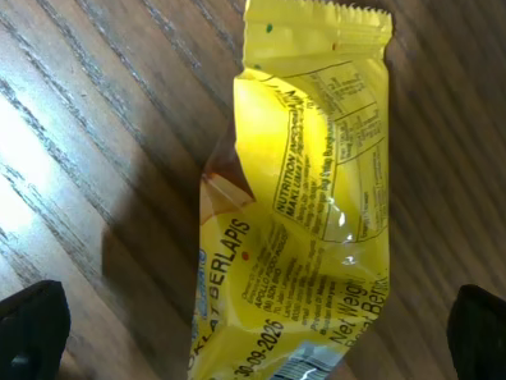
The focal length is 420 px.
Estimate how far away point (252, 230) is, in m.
0.09
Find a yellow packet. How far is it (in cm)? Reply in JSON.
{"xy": [294, 196], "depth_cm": 8.5}
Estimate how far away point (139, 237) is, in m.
0.11
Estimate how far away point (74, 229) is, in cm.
10.8
